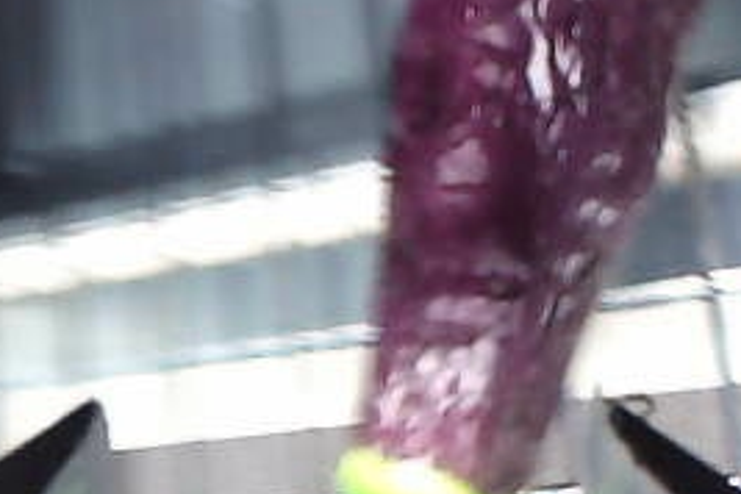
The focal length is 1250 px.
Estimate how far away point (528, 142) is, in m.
0.15
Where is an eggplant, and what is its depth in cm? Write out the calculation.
Location: (545, 123)
Edge pixels: (392, 102), (653, 178)
Size in pixels = √((653 - 392)² + (178 - 102)²) = 272 px
Real size ≈ 3.4 cm
Depth = focal length × real size / size in pixels = 1250 × 3.4 / 272 = 15.6 cm
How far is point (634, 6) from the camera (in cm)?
14.7
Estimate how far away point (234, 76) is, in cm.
28.1
